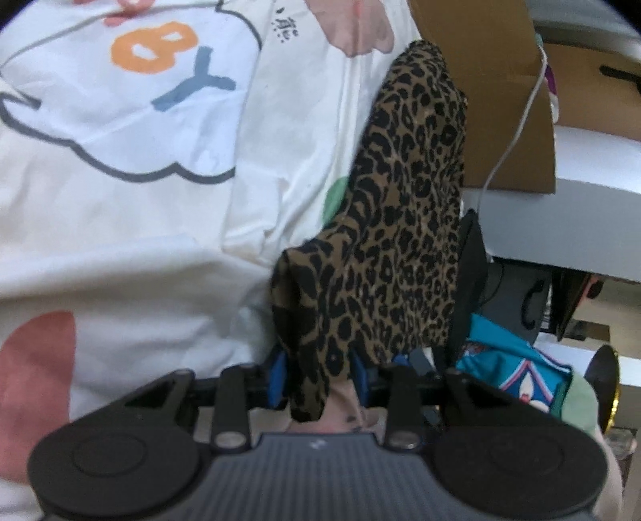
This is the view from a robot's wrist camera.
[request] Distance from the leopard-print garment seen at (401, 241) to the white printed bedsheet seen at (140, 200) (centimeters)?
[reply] 19.9 centimeters
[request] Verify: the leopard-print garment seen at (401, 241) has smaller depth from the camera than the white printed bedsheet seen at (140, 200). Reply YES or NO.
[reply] NO
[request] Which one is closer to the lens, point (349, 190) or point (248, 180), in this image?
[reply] Point (248, 180)
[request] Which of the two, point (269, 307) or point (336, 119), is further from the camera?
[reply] Point (336, 119)
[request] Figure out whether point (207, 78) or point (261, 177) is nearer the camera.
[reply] Point (207, 78)
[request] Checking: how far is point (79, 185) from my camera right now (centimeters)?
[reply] 7.9 centimeters
